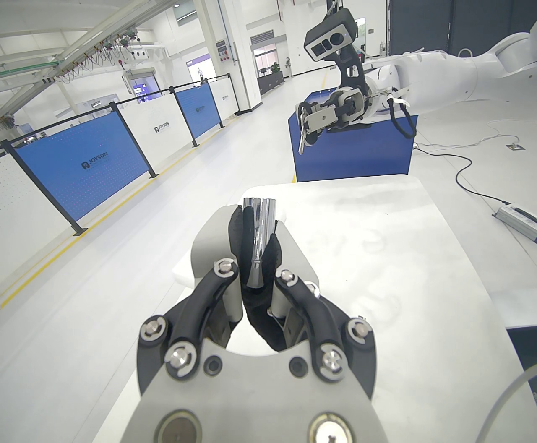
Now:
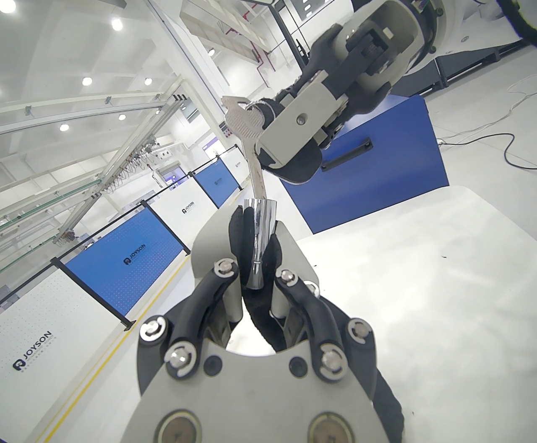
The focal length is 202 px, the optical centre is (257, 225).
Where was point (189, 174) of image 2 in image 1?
[170, 90]
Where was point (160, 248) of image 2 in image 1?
[123, 162]
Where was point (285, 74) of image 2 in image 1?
[304, 13]
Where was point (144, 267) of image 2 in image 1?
[103, 177]
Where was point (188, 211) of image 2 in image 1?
[161, 131]
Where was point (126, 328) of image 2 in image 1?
[76, 233]
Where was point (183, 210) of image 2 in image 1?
[156, 129]
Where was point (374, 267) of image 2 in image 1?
[340, 211]
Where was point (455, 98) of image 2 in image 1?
[443, 111]
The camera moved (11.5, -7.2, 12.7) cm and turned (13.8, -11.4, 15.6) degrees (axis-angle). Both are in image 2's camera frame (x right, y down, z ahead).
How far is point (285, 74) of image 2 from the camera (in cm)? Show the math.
Same point in image 1: (304, 13)
Lens distortion: too large to triangulate
Estimated depth ~ 629.6 cm
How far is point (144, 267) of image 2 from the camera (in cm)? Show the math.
Same point in image 1: (103, 177)
Lens distortion: too large to triangulate
Estimated depth ~ 295.7 cm
